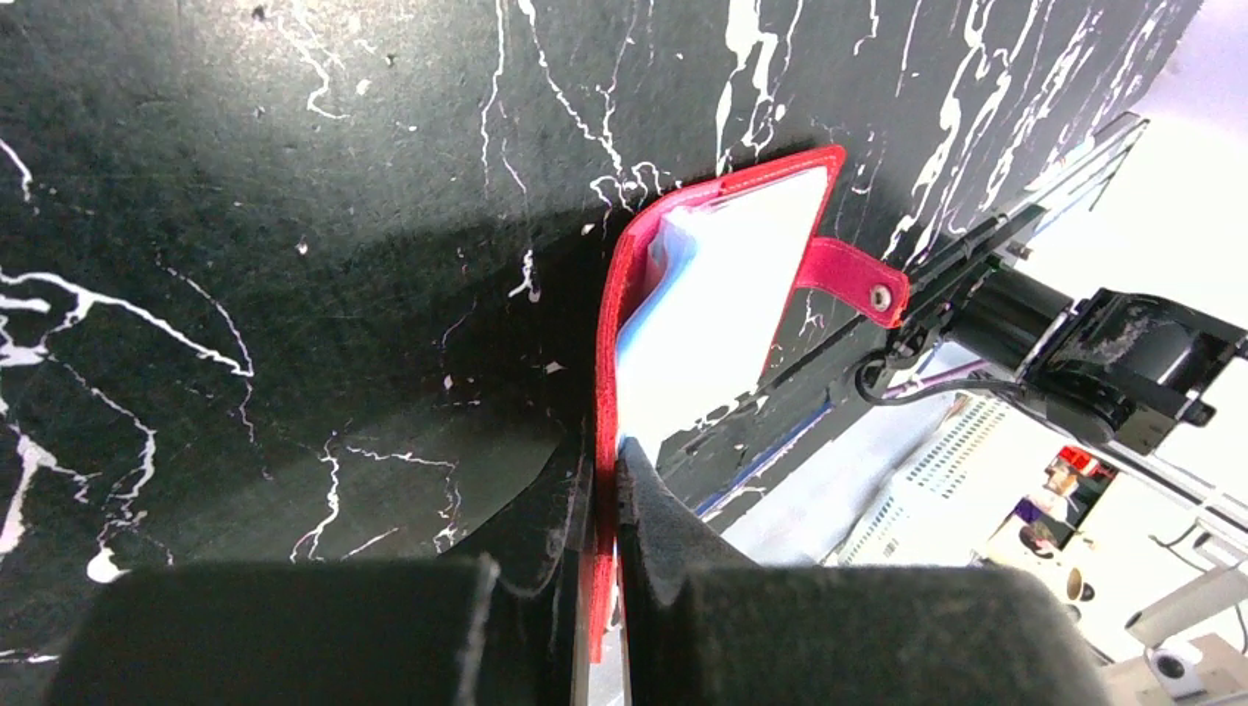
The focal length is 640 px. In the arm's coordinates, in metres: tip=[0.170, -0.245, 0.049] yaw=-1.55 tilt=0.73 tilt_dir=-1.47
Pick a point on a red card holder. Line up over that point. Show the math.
Red card holder: at (838, 271)
Going straight down, the gripper lands at: (517, 356)
Error right in the picture ≈ 0.125 m
Error up in the picture ≈ -0.027 m (measured in the arm's xy plane; from this camera angle, the point appears above the landing spot)
Picture right, in the arm's axes = (cos(yaw), sin(yaw)) = (cos(-1.55), sin(-1.55)) = (0.021, -1.000)
Picture up, in the arm's axes = (-sin(yaw), cos(yaw)) = (1.000, 0.021)
Move = error right · picture right + error up · picture up = 0.125 · (0.021, -1.000) + (-0.027) · (1.000, 0.021) = (-0.024, -0.126) m
New position = tip + move = (0.170, -0.245) + (-0.024, -0.126) = (0.146, -0.371) m
Length of the move = √((-0.024)² + (-0.126)²) = 0.128 m
Lined up before the move (within 0.02 m)? 0.128 ≥ 0.02, so no
